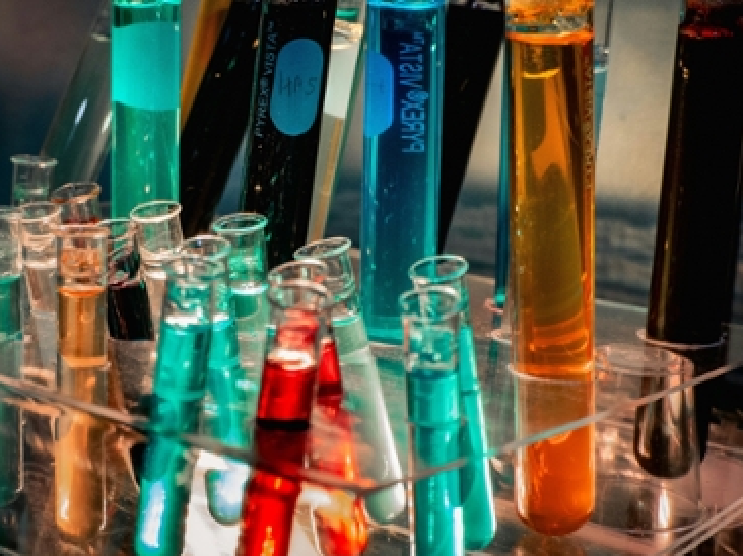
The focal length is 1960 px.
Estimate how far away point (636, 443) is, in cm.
49.7
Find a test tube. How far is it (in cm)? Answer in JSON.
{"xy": [175, 408], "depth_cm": 44.8}
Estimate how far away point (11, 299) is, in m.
0.509
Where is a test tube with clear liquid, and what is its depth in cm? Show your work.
Position in the image: (157, 244)
Endpoints: (155, 325), (157, 201)
Size in pixels = √((157 - 155)² + (325 - 201)²) = 124 px
Physical size ≈ 3.2 cm
Distance from the camera = focal length · physical size / size in pixels = 1960 · 3.2 / 124 = 50.6 cm
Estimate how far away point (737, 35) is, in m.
0.469
